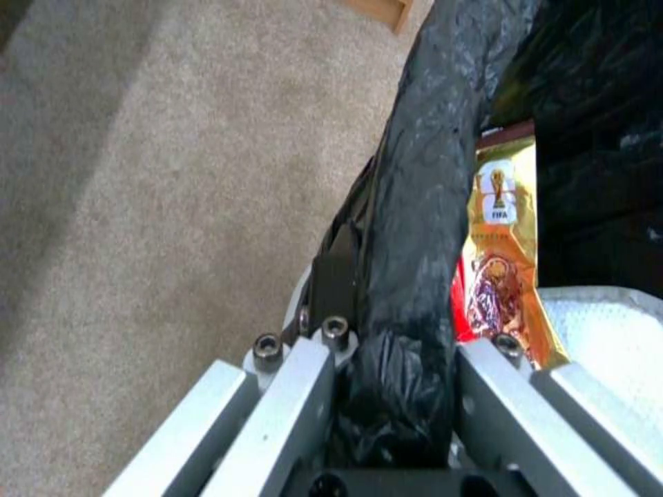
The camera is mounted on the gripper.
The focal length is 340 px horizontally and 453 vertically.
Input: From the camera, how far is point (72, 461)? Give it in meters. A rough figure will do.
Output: 0.38 m.
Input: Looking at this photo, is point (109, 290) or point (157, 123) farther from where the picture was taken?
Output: Point (157, 123).
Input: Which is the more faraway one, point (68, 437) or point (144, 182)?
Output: Point (144, 182).
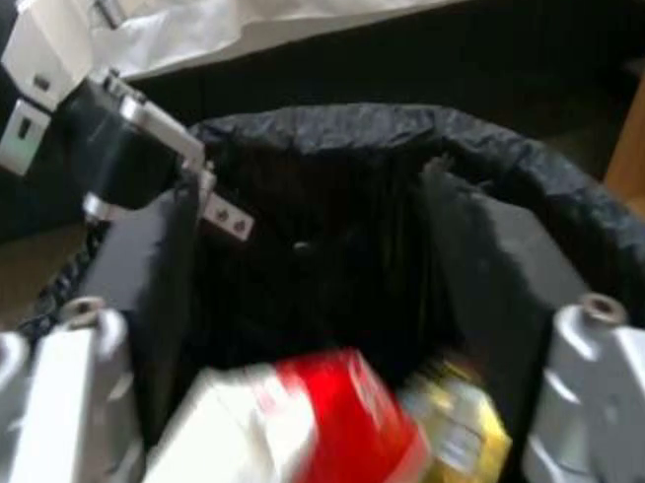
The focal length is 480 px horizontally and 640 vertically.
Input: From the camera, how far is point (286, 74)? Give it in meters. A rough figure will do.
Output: 0.64 m.
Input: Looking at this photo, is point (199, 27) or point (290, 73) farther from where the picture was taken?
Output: Point (290, 73).
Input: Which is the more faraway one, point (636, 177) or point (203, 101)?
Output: Point (636, 177).
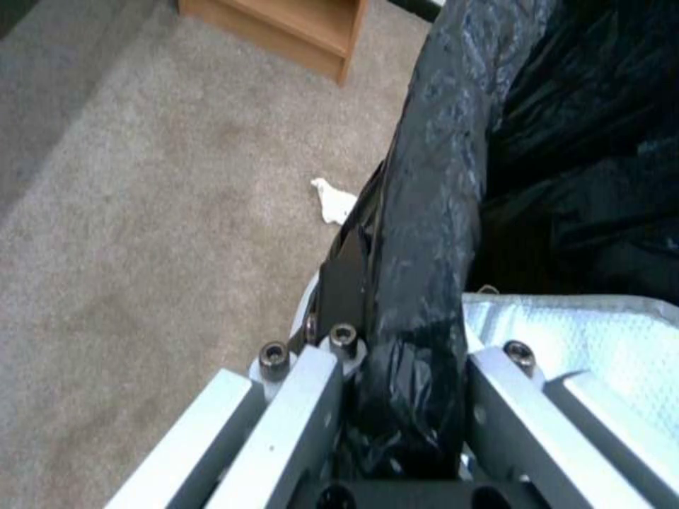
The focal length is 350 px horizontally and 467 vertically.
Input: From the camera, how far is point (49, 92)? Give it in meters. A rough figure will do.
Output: 0.61 m.
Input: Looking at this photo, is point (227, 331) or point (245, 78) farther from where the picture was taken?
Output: Point (245, 78).
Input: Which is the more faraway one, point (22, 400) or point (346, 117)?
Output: Point (346, 117).
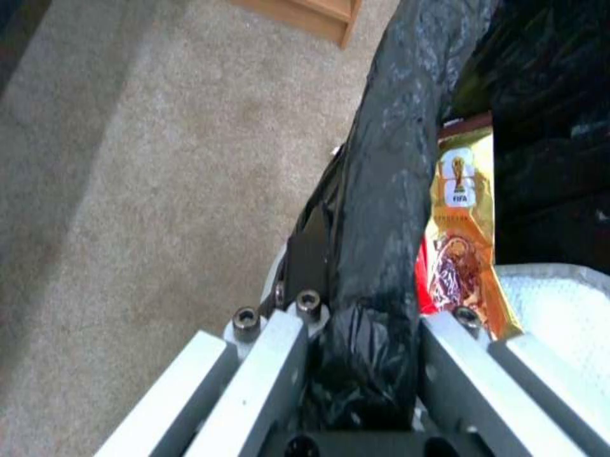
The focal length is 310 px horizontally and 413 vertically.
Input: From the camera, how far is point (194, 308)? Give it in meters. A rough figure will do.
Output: 0.50 m.
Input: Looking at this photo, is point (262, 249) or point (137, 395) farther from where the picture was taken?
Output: Point (262, 249).
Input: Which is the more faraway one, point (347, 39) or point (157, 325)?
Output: Point (347, 39).
